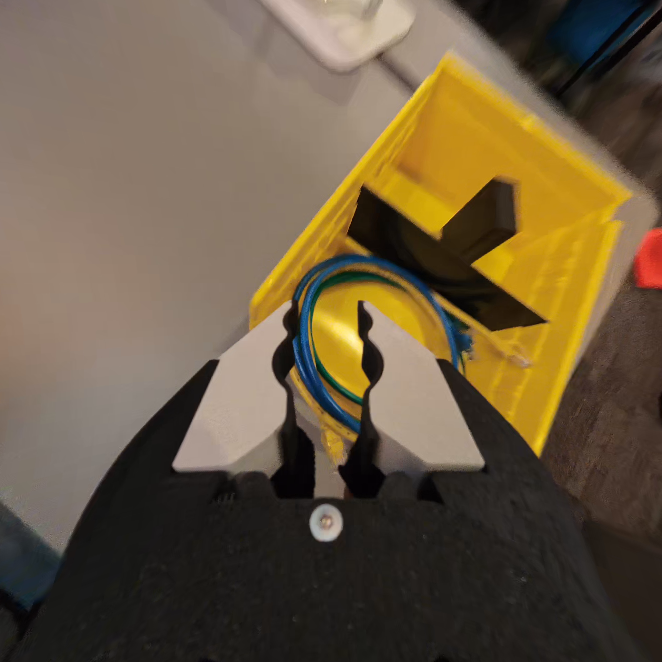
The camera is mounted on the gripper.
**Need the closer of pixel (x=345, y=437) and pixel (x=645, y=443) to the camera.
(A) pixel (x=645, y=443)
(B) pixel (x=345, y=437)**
B

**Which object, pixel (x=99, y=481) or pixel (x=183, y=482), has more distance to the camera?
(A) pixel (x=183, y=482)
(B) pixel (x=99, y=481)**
B

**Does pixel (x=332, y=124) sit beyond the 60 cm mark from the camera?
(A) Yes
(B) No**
B

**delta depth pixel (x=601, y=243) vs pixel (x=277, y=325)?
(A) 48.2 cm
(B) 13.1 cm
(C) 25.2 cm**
B

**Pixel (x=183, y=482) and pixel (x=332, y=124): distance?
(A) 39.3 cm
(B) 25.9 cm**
A

